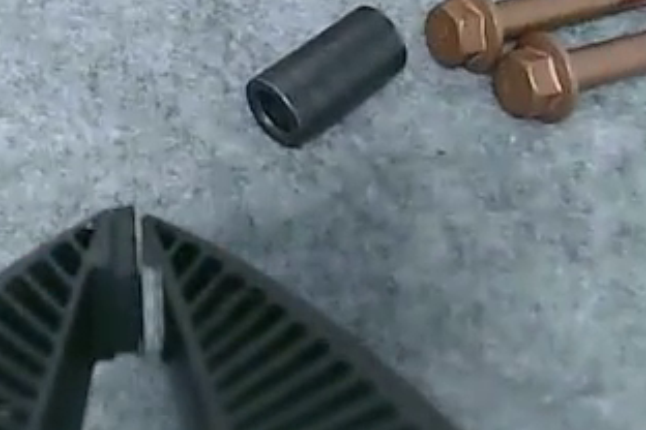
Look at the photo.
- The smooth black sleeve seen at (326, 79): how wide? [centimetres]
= 1.8
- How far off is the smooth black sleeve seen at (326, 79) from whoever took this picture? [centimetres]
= 20.1
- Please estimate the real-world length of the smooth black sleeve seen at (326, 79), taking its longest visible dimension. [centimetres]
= 3.7
